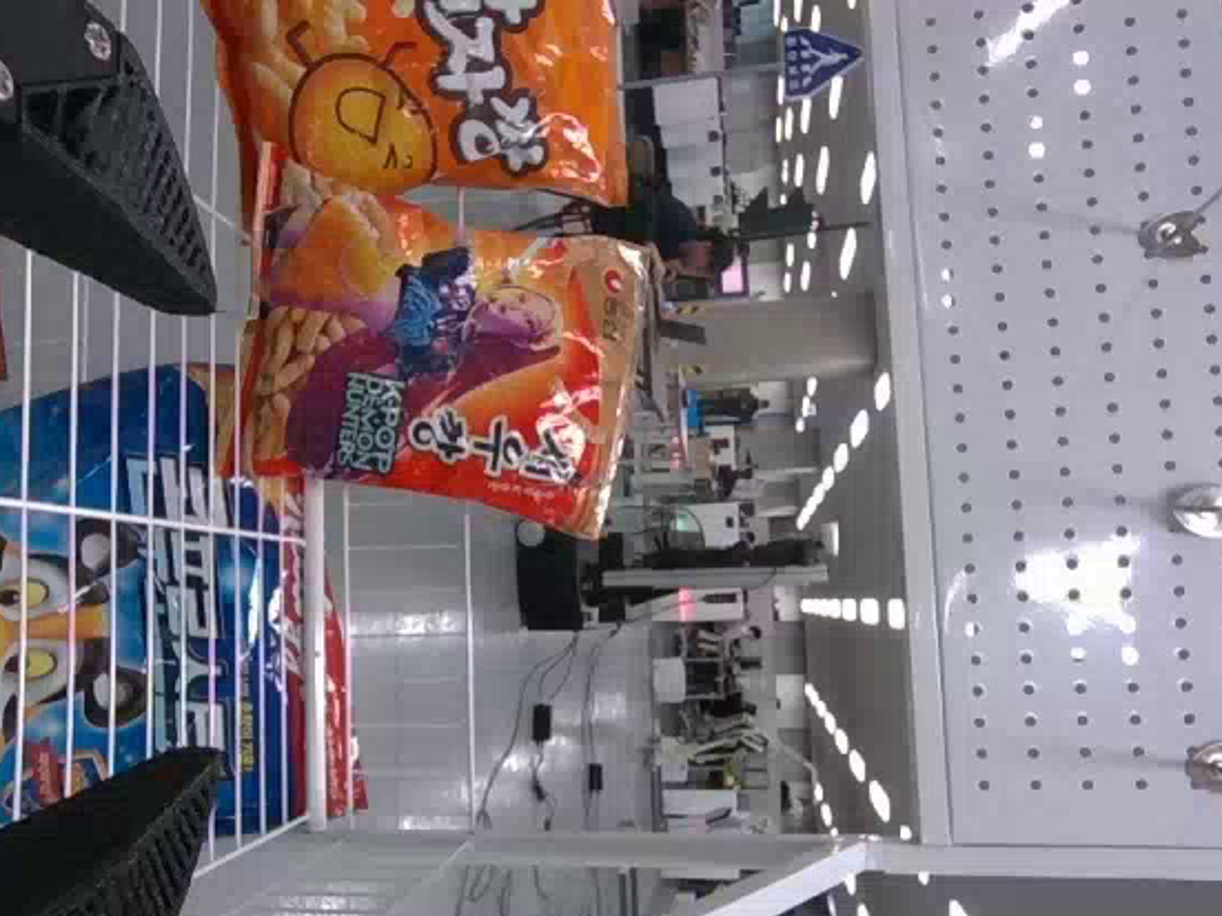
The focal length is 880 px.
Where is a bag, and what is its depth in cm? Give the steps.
Location: (384, 94)
Edges: (231, 102), (617, 102)
Size in pixels = 617 − 231 = 386 px
Physical size ≈ 21.1 cm
Distance = focal length × physical size ÷ size in pixels = 880 × 21.1 ÷ 386 = 48.1 cm
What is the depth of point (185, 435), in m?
0.47
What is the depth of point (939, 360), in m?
0.46
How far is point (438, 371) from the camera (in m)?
0.46
